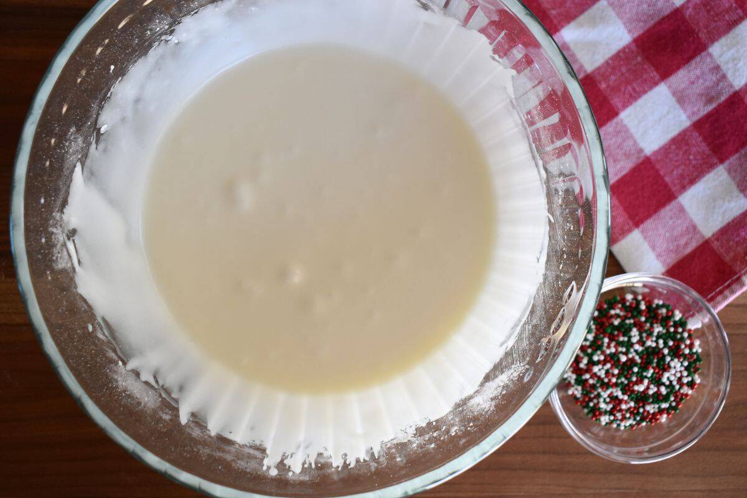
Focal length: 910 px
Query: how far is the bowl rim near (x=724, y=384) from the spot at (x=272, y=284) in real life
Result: Around 7.3 inches, point to point.
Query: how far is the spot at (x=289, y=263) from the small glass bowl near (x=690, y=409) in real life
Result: Around 7.0 inches, point to point.
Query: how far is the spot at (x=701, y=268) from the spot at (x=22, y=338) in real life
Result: Around 10.5 inches, point to point.
